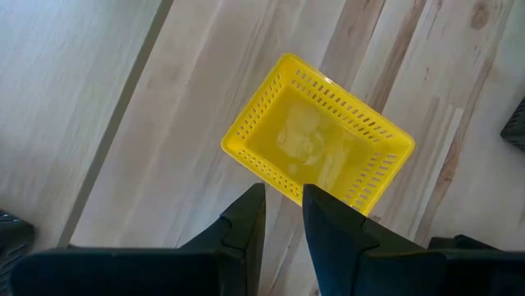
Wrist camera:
The black basket at pixel (513,132) and the yellow basket at pixel (308,136): distance? A rough figure will do. -> 0.22 m.
i wonder if the yellow basket at pixel (308,136) is wider than 0.1 m
True or false? -> True.
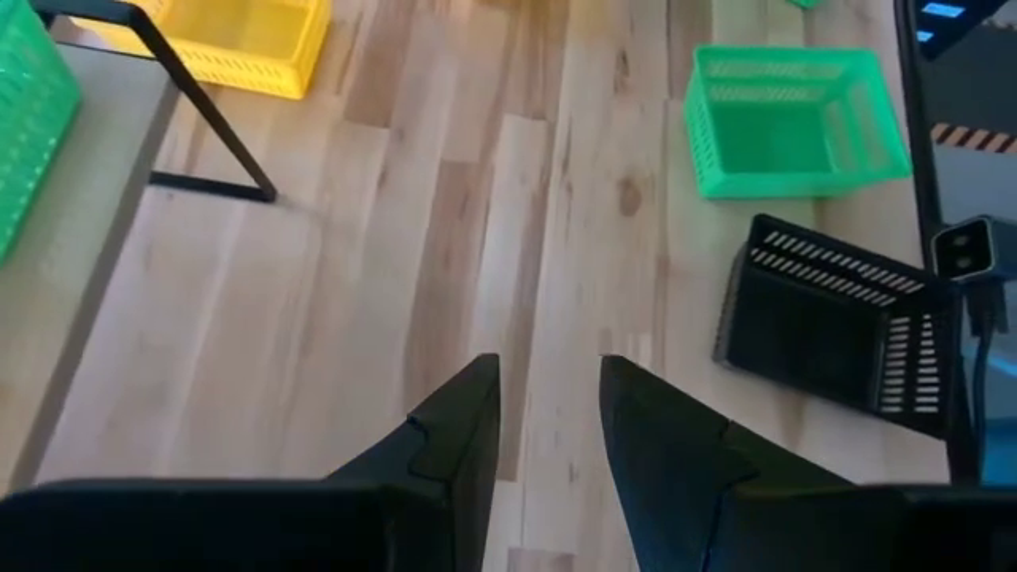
The black basket at pixel (838,318) and the bright green basket at pixel (788,105): distance? A rough figure will do. -> 0.20 m.
i wonder if the black basket at pixel (838,318) is wider than 0.22 m
True or false? -> False.
